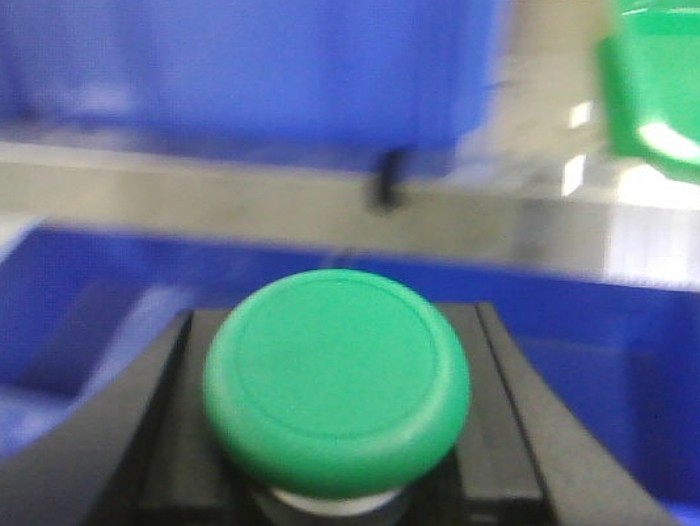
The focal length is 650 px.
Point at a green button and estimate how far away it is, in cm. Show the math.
Position in the image: (336, 379)
Edge pixels: (203, 384), (468, 384)
Span in the image = 468 − 203 = 265 px
True span ≈ 3.5 cm
Depth = focal length × true span ÷ span in the image = 650 × 3.5 ÷ 265 = 8.6 cm
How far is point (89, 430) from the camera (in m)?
0.08
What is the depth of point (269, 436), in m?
0.08
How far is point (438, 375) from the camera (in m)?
0.08
